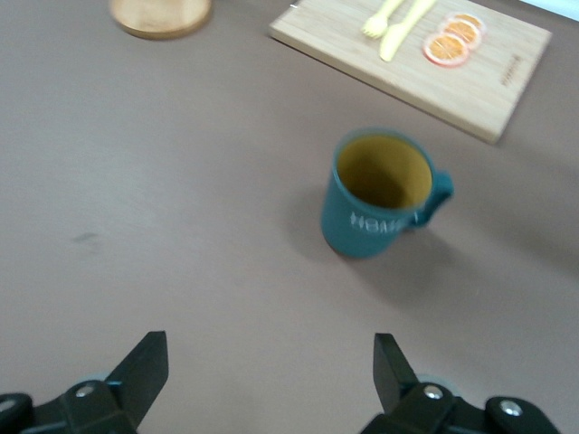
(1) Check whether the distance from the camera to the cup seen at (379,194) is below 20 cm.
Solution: No
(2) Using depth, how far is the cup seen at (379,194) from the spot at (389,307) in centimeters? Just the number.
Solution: 11
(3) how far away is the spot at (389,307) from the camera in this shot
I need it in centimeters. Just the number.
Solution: 32
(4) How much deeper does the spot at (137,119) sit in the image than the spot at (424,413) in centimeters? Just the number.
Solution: 32
